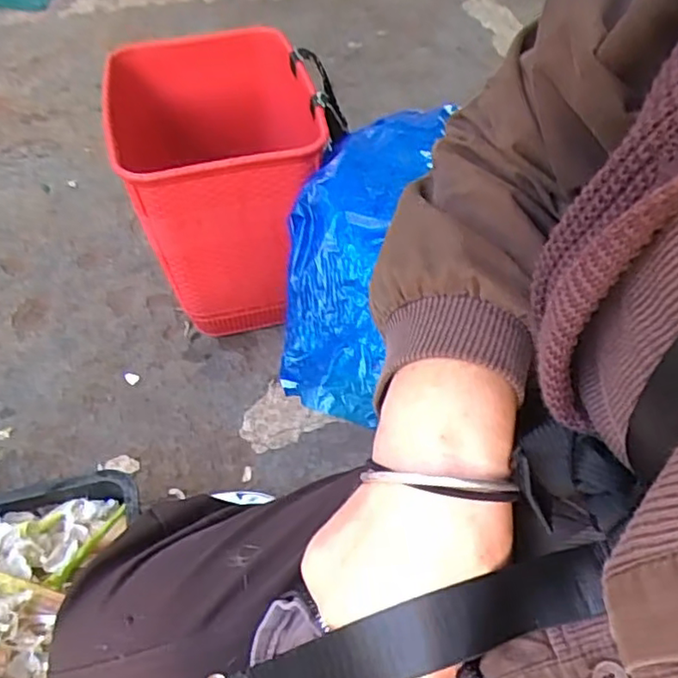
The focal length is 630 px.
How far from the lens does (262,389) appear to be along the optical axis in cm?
95.5

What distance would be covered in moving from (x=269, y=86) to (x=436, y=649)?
924 mm

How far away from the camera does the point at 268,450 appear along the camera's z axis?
35.53 inches

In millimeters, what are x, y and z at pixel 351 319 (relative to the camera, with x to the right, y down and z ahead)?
(14, -22, 709)

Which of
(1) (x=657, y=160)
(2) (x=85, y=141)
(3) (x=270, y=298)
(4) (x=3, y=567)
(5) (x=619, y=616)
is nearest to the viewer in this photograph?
(5) (x=619, y=616)

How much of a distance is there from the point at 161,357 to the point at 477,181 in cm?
80.3

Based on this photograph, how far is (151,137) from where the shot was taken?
1.044m

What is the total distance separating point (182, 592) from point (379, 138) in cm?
59.7

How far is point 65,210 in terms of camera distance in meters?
1.233

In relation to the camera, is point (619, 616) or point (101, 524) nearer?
point (619, 616)

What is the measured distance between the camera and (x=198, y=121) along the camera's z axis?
105.5cm

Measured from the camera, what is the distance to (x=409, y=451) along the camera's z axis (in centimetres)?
24.4

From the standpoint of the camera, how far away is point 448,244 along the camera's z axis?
0.272 metres

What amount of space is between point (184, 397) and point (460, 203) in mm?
746

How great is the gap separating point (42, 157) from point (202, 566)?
4.118ft

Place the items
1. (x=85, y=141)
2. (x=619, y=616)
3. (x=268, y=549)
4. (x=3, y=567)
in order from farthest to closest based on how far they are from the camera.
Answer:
(x=85, y=141)
(x=3, y=567)
(x=268, y=549)
(x=619, y=616)

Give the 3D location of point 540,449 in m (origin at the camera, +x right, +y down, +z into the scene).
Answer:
(0.080, 0.044, 0.249)

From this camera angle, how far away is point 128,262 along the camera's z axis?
3.791ft

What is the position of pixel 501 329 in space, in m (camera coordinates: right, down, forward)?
(0.068, -0.004, 0.264)

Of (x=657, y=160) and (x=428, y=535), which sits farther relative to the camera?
(x=428, y=535)

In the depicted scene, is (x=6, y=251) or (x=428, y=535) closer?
(x=428, y=535)

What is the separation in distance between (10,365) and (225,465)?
412 millimetres

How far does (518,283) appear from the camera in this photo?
0.267 m
